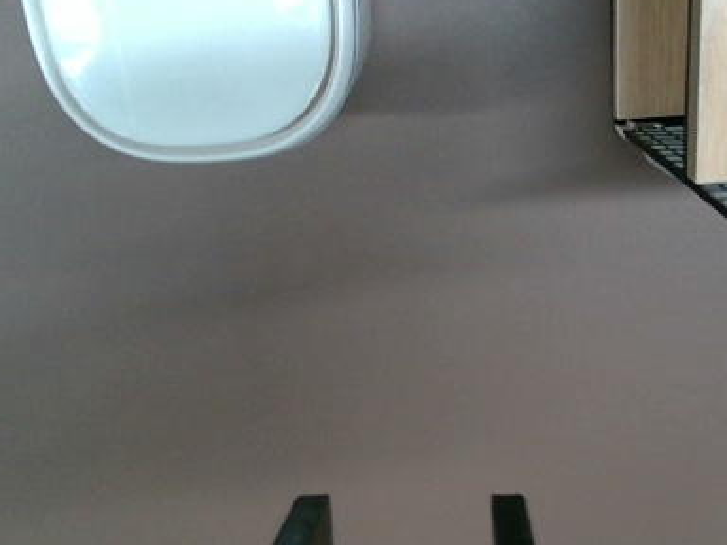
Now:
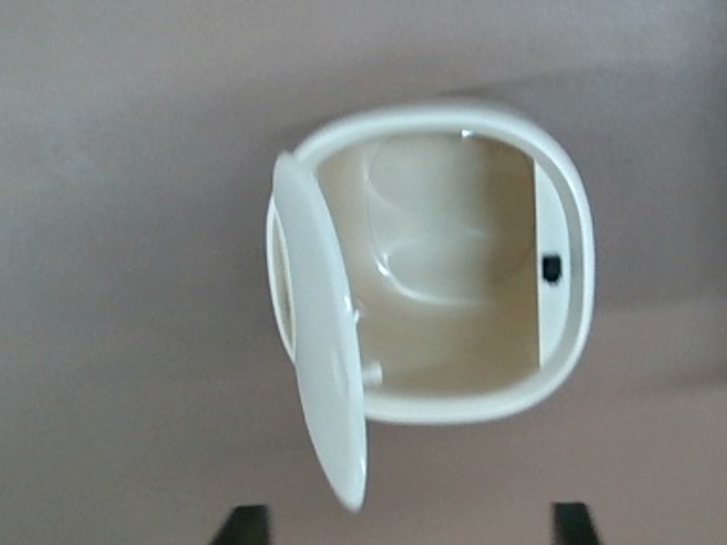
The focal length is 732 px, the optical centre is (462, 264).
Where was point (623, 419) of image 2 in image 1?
[435, 232]
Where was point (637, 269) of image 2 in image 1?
[445, 75]
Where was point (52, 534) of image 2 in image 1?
out of view
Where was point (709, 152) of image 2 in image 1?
out of view
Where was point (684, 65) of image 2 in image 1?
out of view
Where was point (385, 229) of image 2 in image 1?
hidden
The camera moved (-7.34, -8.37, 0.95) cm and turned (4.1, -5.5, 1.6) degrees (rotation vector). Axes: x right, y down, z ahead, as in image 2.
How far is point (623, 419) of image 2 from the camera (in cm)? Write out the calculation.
Same point in image 1: (435, 232)
Lens distortion: small
Without the rotation = (435, 232) rotated by (-4.1, 5.5, -1.6) degrees = (505, 284)
Disparity in y = 284 - 419 = -135 px
Pixels from centre = 284 - 264 = 20 px
Depth = (focal length × move down - pixels from centre × move ahead) / disparity = (732 × (-8.37) - 20 × 0.95) / (-135) = (-6126.84 - 19) / (-135) = -6145.84 / (-135) = 45.5 cm
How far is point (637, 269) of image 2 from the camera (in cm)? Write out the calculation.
Same point in image 1: (445, 75)
Lens distortion: small
Without the rotation = (445, 75) rotated by (-4.1, 5.5, -1.6) degrees = (511, 129)
Disparity in y = 129 - 269 = -140 px
Pixels from centre = 129 - 264 = -135 px
Depth = (focal length × move down - pixels from centre × move ahead) / disparity = (732 × (-8.37) - (-135) × 0.95) / (-140) = (-6126.84 - (-128.25)) / (-140) = -5998.59 / (-140) = 42.8 cm
